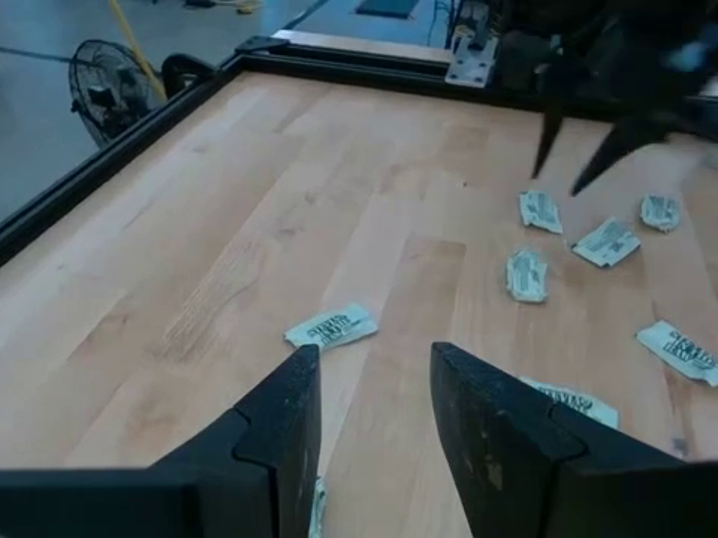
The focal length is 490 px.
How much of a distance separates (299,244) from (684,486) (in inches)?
14.83

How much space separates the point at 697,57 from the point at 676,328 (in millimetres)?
179

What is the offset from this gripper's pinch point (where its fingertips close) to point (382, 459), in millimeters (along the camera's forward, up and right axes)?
(162, -87, 10)

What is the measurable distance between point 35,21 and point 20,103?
142.4 centimetres

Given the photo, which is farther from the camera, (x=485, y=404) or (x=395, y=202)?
(x=395, y=202)

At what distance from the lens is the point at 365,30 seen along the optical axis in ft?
11.334

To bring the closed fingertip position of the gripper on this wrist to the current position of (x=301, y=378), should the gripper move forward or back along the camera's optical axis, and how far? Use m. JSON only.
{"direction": "back", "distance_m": 0.024}

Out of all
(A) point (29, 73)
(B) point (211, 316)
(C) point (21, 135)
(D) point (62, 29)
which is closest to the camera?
(B) point (211, 316)

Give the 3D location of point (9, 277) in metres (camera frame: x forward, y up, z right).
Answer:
(0.361, -0.006, -0.275)

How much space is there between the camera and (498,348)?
1.099 feet

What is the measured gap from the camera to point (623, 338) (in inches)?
13.68

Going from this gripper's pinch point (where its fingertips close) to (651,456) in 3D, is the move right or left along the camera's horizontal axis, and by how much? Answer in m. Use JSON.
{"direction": "right", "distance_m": 0.033}

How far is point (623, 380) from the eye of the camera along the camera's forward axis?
321mm

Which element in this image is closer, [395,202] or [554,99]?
[554,99]

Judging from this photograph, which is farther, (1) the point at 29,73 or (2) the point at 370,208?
(1) the point at 29,73

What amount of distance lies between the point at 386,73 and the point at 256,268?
384mm

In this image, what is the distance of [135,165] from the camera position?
1.599 feet

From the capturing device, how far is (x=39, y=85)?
2.735 m

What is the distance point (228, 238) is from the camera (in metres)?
0.409

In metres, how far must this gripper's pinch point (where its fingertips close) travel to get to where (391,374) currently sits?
0.212

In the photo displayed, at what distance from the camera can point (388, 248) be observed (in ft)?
1.339

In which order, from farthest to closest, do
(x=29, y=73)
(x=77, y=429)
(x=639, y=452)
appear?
(x=29, y=73), (x=77, y=429), (x=639, y=452)

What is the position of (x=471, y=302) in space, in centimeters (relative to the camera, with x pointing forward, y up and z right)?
(36.6, -2.5, 8.3)

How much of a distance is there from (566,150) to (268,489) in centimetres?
56.4

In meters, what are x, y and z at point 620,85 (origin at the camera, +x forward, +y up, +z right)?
(0.321, 0.117, 0.167)

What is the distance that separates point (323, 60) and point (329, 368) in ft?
1.699

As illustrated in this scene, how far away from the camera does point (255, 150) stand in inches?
20.52
